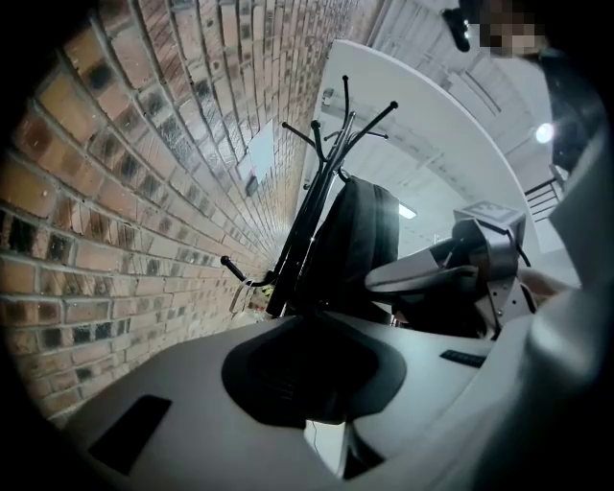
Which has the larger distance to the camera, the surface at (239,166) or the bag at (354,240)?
surface at (239,166)
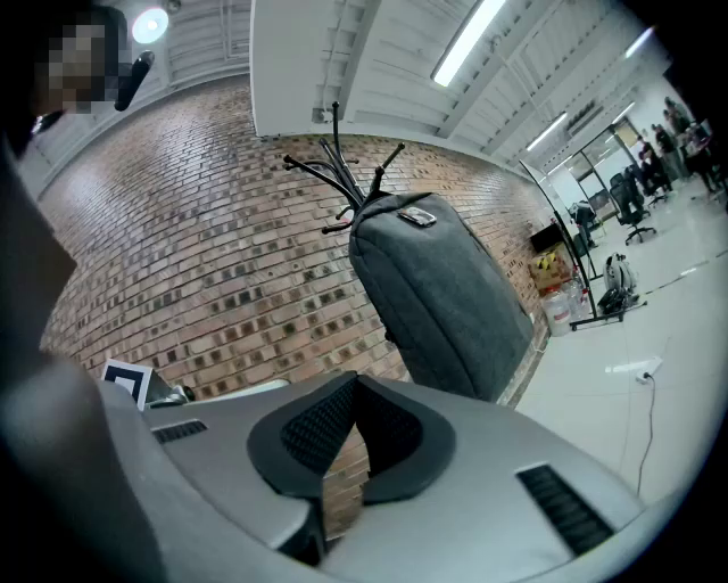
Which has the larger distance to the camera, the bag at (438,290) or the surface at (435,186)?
surface at (435,186)
